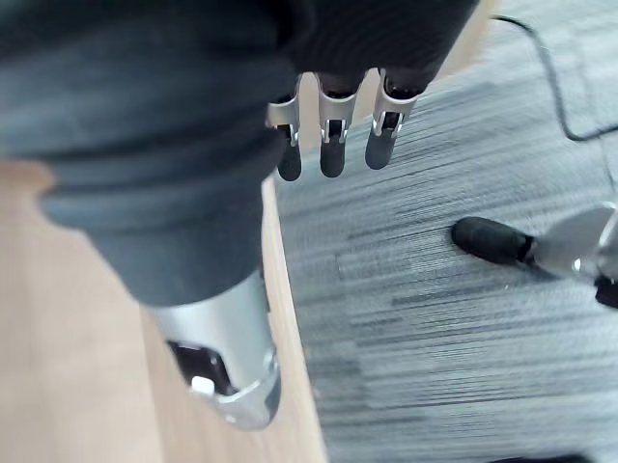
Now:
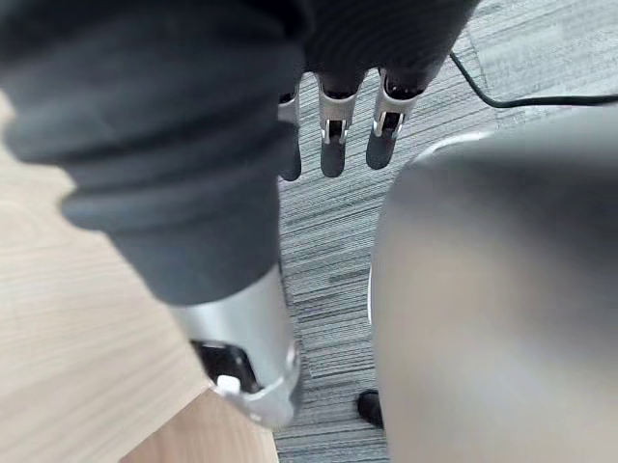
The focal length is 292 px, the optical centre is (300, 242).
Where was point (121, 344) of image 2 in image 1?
hidden
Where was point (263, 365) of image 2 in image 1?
on the gripper
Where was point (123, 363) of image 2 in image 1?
hidden
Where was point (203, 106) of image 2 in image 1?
on the gripper
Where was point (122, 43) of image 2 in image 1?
on the gripper
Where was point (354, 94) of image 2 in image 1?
on the gripper
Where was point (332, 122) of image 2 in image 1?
on the gripper
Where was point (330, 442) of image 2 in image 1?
out of view
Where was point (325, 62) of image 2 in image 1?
on the gripper
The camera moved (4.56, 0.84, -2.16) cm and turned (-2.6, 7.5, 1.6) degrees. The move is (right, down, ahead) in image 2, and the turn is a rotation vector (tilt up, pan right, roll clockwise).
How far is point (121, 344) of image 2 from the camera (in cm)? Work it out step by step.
Same point in image 1: hidden, so can't triangulate
Depth by eye ≈ 31.6 cm
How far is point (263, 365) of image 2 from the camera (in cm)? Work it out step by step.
Same point in image 1: it moves with the camera, so can't triangulate
Depth by eye ≈ 6.9 cm
